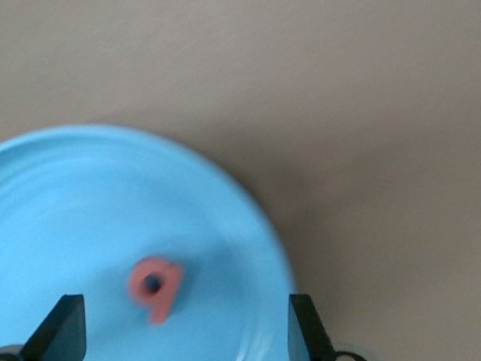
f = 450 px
What is the separation between the fingertips and the blue plate @ (2, 229)?
[A] 69 millimetres [B] 353 millimetres [C] 204 millimetres [D] 118 millimetres
=> D
